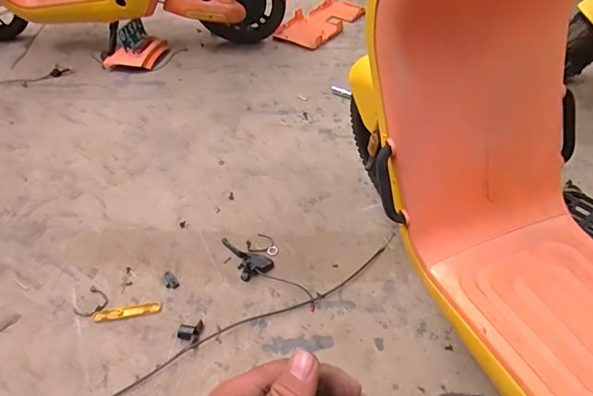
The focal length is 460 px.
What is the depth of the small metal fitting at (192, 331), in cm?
101.4
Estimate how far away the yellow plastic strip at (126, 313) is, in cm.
108.2
